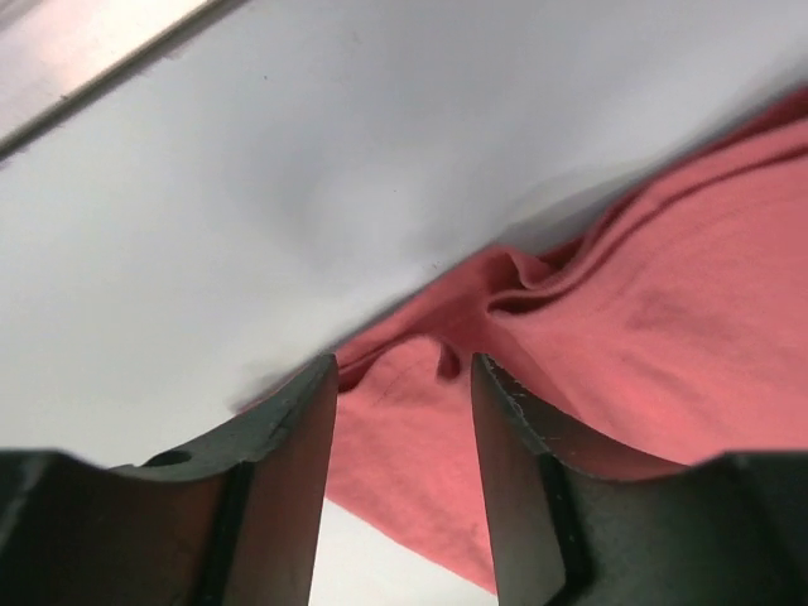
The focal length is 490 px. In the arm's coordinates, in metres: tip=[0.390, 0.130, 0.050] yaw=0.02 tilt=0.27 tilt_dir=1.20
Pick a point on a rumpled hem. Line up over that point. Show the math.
Rumpled hem: at (594, 327)
Going straight down, the gripper lands at: (393, 302)
Gap right in the image ~ 0.074 m
Gap up in the image ~ -0.011 m
Image right, in the arm's axes = (cos(yaw), sin(yaw)) = (cos(0.02), sin(0.02)) = (1.000, 0.020)
Image up, in the arm's axes = (-sin(yaw), cos(yaw)) = (-0.020, 1.000)
Move = gap right * image right + gap up * image up = 0.074 * (1.000, 0.020) + (-0.011) * (-0.020, 1.000) = (0.074, -0.010) m
New position = tip + move = (0.390, 0.130) + (0.074, -0.010) = (0.464, 0.120) m
Distance to move = sqrt(0.074**2 + (-0.010)**2) = 0.075 m
Lined up before moving (within 0.02 m)? 0.075 >= 0.02, so no
